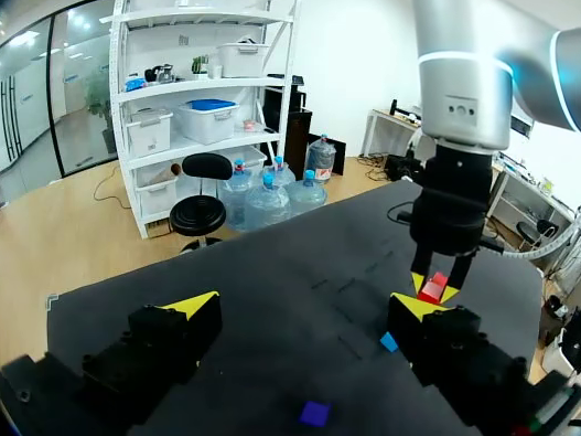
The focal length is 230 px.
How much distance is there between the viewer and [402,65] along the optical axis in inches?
85.38

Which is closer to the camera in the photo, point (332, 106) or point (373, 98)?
point (332, 106)

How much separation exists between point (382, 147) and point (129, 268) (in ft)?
10.26

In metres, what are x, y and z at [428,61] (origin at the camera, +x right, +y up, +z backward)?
(0.119, 0.137, -0.142)

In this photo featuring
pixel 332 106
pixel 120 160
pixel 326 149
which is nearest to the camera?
pixel 120 160

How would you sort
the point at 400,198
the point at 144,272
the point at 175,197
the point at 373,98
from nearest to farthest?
the point at 144,272 → the point at 400,198 → the point at 175,197 → the point at 373,98

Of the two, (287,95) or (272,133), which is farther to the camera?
(272,133)

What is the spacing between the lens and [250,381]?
0.26 m

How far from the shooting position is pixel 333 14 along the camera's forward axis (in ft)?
5.04

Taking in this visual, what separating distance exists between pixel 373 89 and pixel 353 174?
1.05m

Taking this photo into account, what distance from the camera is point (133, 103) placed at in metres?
1.24

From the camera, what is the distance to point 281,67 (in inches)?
66.95

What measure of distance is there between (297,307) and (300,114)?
1.73 meters

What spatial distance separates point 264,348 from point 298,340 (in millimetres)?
53

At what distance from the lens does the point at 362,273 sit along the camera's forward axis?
43.6cm

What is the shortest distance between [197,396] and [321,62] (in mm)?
2367

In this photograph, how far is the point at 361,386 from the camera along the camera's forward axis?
0.834 ft

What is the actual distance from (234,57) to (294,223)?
3.821ft

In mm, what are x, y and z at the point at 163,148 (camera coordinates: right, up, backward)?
(-776, 413, -1216)

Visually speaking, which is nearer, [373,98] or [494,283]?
[494,283]

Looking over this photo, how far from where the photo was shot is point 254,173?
56.79 inches

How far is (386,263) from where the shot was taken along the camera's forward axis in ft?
1.52

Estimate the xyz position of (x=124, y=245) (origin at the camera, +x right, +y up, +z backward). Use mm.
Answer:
(-1193, -204, -1341)
